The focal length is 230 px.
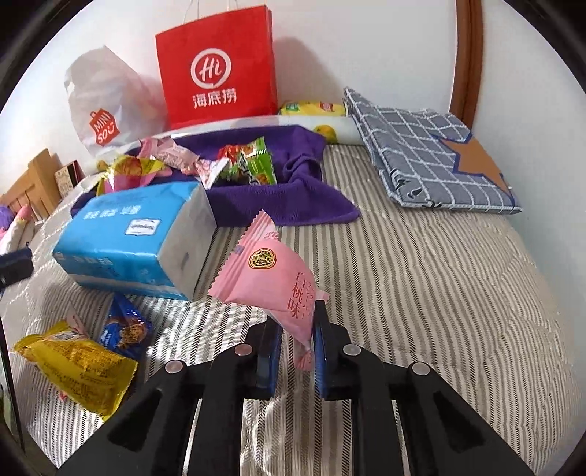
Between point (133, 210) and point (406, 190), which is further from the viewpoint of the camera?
point (406, 190)

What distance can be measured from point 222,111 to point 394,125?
32.0cm

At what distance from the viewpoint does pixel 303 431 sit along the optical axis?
95 mm

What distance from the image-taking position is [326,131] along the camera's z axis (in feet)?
1.11

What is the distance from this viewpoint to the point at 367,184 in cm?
26.8

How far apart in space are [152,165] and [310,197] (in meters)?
0.24

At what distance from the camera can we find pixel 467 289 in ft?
0.51

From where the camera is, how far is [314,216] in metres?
0.21

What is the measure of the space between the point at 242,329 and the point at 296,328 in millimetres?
57

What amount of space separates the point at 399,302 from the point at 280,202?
0.13 meters

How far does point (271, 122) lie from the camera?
33.5 cm

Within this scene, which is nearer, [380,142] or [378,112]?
[380,142]

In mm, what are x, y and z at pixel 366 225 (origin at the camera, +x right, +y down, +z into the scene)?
(66, -24, 212)

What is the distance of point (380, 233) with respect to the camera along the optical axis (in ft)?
0.67

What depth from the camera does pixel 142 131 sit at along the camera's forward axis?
35.2 centimetres

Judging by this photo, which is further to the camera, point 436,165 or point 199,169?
point 436,165

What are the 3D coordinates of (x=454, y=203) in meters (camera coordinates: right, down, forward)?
(0.184, -0.055, 0.215)
